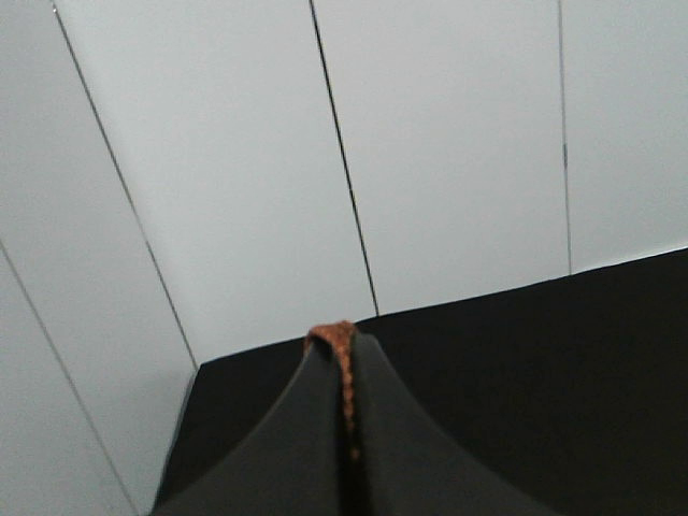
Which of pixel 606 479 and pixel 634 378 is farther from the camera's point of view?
pixel 634 378

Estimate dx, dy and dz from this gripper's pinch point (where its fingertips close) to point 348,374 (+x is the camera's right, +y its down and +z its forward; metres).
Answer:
(0.001, -0.005, -0.020)

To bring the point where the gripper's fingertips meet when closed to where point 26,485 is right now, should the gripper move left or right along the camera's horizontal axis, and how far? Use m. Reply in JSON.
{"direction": "left", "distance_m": 0.311}

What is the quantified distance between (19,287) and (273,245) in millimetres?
468

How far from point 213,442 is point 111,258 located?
33.3cm

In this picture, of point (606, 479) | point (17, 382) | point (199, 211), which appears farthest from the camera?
point (199, 211)

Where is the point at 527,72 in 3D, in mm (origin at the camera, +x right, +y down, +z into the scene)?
(318, -278, 918)

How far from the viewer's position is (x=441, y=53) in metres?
0.89

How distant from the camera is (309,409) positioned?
8.5 cm

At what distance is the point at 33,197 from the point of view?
2.093 feet

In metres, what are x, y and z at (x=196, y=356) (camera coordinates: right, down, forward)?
(-0.290, 0.243, 1.062)

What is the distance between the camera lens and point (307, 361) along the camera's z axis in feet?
0.34

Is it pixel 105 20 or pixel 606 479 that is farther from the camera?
pixel 105 20

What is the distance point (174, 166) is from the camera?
90.0cm

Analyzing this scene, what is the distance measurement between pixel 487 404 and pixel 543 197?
0.42m

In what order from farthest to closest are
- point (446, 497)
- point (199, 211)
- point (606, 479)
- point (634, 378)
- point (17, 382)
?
point (199, 211) → point (634, 378) → point (606, 479) → point (17, 382) → point (446, 497)

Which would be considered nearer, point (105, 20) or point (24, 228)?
point (24, 228)

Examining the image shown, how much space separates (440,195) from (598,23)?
1.259 feet

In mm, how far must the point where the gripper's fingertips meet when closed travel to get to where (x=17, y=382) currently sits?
550

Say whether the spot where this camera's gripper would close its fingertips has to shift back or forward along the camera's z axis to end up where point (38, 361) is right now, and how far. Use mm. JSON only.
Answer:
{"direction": "forward", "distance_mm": 463}

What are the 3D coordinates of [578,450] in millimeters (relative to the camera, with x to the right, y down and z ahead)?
(311, 284, 702)

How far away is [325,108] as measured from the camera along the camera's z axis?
894mm

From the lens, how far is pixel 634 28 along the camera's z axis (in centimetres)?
90.5

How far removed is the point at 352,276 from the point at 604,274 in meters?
0.49

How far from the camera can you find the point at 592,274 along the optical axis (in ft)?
3.46

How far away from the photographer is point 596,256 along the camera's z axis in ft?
3.52

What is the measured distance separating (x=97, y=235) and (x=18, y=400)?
0.29 m
